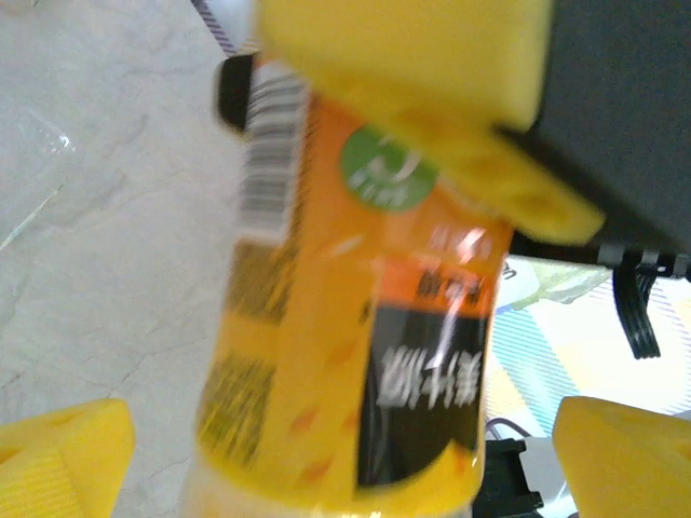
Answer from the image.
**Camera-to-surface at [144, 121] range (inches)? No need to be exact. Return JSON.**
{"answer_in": 17}

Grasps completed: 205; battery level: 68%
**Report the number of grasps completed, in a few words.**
205 grasps

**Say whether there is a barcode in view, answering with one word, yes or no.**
Yes

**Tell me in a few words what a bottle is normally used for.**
Holding liquids such as drinks

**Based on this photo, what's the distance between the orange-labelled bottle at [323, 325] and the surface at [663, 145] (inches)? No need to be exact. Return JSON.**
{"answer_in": 2}

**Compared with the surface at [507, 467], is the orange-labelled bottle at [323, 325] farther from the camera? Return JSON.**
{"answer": false}

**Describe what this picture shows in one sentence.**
A blurry close-up shows a bottle with an orange and yellow label among yellow gripper parts, with a grey marbled surface and a striped cloth behind it.

